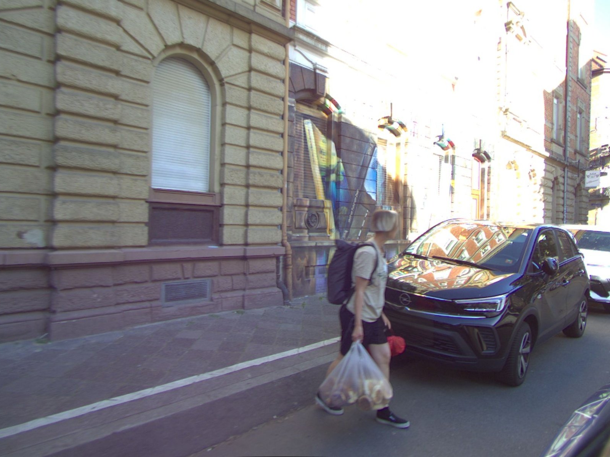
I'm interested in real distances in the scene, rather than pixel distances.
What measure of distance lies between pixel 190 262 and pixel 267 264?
137 centimetres

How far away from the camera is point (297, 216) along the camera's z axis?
7.35 metres

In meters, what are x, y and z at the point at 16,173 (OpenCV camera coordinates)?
(-3.28, -0.60, 4.11)

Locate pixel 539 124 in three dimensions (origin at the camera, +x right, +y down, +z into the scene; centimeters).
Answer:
(1000, -430, 1680)

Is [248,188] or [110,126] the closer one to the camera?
[110,126]

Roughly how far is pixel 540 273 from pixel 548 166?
1618 cm

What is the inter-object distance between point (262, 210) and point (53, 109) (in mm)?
3180

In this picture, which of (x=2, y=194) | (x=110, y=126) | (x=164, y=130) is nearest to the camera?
(x=2, y=194)

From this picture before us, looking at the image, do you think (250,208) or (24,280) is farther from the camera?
(250,208)

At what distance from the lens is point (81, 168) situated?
440 cm

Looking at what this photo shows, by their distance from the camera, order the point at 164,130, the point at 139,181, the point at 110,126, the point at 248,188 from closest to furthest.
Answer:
the point at 110,126 → the point at 139,181 → the point at 164,130 → the point at 248,188

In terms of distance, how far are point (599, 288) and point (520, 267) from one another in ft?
14.2

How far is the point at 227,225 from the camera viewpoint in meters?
5.90

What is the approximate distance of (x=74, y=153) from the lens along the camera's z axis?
429 cm

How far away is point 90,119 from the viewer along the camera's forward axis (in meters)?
4.45

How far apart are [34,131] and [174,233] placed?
2081 millimetres

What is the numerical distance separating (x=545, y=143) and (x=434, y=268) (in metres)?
16.7

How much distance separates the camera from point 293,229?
7293 mm

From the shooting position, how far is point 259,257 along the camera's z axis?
6.27 m

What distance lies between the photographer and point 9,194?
13.4 feet

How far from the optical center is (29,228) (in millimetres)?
4196

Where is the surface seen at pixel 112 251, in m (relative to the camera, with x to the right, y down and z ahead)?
(-2.41, 0.27, 4.59)

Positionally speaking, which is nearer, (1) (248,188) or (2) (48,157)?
(2) (48,157)
